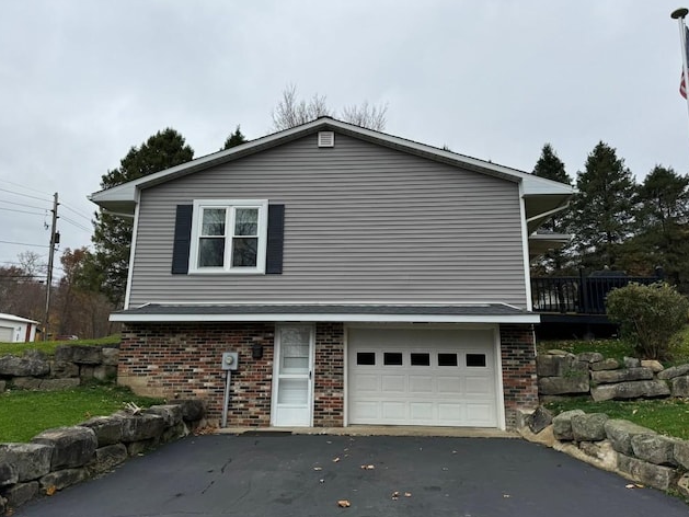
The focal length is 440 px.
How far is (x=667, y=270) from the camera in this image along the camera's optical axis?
2406 cm

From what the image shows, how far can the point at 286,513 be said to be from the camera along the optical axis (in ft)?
13.7

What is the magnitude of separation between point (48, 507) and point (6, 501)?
372 mm

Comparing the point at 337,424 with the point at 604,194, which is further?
the point at 604,194

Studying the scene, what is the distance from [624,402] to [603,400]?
0.35 m

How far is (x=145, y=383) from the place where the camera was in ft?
28.9

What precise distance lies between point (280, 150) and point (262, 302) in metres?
3.48

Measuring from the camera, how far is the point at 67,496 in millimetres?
4639

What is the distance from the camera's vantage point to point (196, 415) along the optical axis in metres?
8.25

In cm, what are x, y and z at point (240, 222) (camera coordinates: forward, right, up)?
(957, -226, 77)

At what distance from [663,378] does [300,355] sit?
666 cm

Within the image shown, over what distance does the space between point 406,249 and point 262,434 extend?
179 inches

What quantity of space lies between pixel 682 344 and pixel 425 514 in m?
8.81

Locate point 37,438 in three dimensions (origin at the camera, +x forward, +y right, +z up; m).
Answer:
(4.94, -3.45, -2.03)

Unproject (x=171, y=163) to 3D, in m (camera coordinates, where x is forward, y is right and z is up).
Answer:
(20.23, -7.95, 4.35)

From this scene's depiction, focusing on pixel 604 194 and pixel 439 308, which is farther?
pixel 604 194

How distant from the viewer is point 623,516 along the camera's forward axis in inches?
161

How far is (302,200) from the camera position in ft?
31.5

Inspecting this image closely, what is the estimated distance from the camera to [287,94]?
27.2 meters

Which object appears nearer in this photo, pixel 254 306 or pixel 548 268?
pixel 254 306

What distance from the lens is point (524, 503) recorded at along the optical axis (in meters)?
4.48
